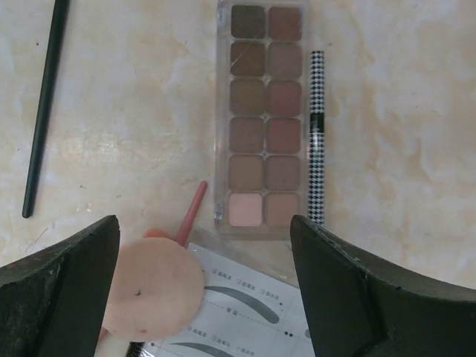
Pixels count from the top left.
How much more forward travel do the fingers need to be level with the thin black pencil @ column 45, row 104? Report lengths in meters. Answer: Looks like 0.066 meters.
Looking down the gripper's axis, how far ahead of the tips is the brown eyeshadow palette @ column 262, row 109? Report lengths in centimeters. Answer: Something like 7.0 centimeters.
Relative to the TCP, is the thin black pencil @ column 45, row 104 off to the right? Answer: no
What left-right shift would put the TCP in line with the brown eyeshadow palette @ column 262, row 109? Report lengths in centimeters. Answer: Maybe 3.2 centimeters to the right.
